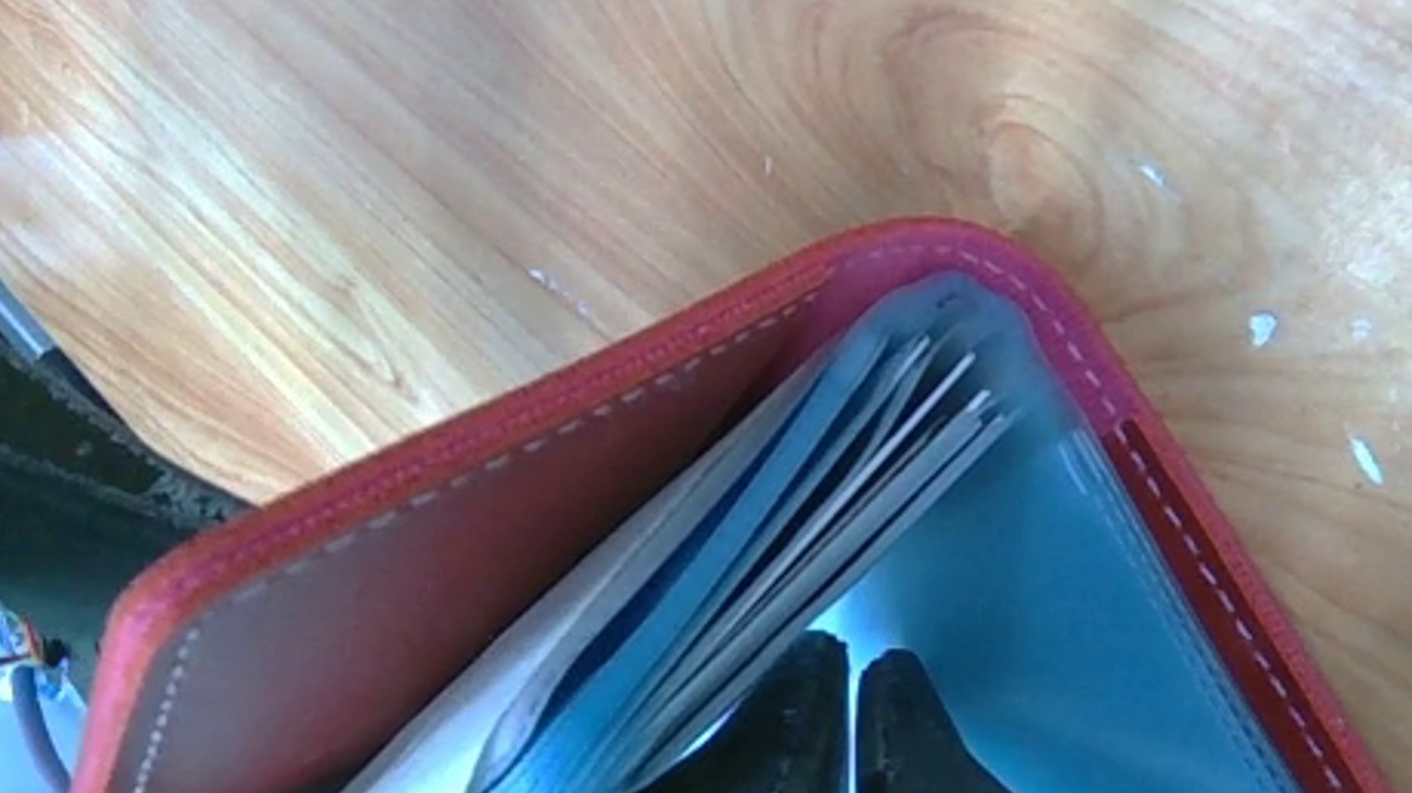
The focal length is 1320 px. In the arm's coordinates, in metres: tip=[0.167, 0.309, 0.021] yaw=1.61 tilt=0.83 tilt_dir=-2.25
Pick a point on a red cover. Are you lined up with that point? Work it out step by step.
Red cover: pixel (398, 551)
Where the gripper would land if lowered vertically: (901, 639)
Gap right in the image ~ 0.001 m
Gap up in the image ~ 0.031 m
Image right, in the arm's axes = (cos(yaw), sin(yaw)) = (cos(1.61), sin(1.61)) = (-0.039, 0.999)
Image up, in the arm's axes = (-sin(yaw), cos(yaw)) = (-0.999, -0.039)
Move = gap right * image right + gap up * image up = 0.001 * (-0.039, 0.999) + 0.031 * (-0.999, -0.039) = (-0.031, 0.000) m
Target = tip + move = (0.167, 0.309) + (-0.031, 0.000) = (0.136, 0.309) m
Length of the move = sqrt((-0.031)**2 + 0.000**2) = 0.031 m
Lined up (within 0.02 m)? 0.031 >= 0.02, so no
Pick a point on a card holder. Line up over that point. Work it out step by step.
Card holder: pixel (1259, 766)
Where the gripper would land if lowered vertically: (901, 639)
Gap right in the image ~ 0.047 m
Gap up in the image ~ 0.004 m
Image right, in the arm's axes = (cos(yaw), sin(yaw)) = (cos(1.61), sin(1.61)) = (-0.039, 0.999)
Image up, in the arm's axes = (-sin(yaw), cos(yaw)) = (-0.999, -0.039)
Move = gap right * image right + gap up * image up = 0.047 * (-0.039, 0.999) + 0.004 * (-0.999, -0.039) = (-0.006, 0.047) m
Target = tip + move = (0.167, 0.309) + (-0.006, 0.047) = (0.161, 0.356) m
Length of the move = sqrt((-0.006)**2 + 0.047**2) = 0.047 m
Already lined up (within 0.02 m)? 0.047 >= 0.02, so no
